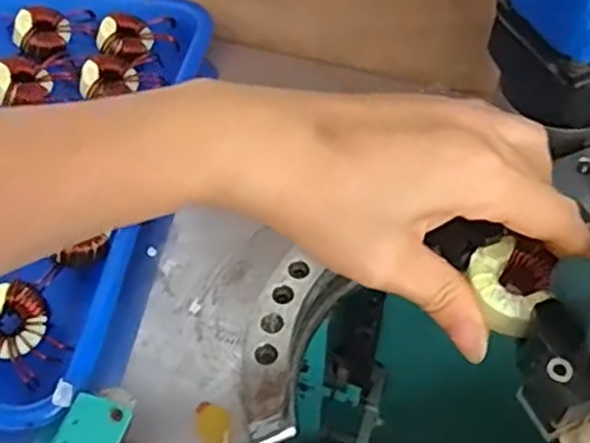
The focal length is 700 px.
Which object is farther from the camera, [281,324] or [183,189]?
[281,324]

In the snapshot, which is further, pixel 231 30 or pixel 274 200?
pixel 231 30

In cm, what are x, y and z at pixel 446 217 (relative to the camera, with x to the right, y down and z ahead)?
(5.6, -0.2, 25.9)

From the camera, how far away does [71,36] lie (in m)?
0.529

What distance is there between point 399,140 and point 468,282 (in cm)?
6.6

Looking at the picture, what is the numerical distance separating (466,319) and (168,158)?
0.432ft

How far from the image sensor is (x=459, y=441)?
1.116 metres

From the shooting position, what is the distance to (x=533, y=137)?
0.932ft

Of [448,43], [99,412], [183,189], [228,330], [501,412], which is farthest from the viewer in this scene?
[501,412]

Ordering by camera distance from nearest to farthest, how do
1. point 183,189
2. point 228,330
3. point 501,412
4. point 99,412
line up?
point 183,189
point 99,412
point 228,330
point 501,412

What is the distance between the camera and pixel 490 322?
274 millimetres

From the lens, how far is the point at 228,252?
43.2 centimetres

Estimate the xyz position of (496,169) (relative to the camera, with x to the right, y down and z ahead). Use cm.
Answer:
(7.1, -1.8, 24.7)

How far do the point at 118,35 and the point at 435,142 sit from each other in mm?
345

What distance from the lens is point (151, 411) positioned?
38.6cm

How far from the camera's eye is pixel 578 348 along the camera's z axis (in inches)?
10.00

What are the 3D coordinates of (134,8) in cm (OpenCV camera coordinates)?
(-12.2, -16.2, 53.2)

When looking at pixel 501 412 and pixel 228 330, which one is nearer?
pixel 228 330

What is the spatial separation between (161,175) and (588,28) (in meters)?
0.189

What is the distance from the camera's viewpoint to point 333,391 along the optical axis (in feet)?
2.586

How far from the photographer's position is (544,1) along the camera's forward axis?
1.008ft

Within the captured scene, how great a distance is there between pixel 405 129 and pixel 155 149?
0.287 ft

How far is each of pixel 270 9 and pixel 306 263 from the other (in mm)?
237
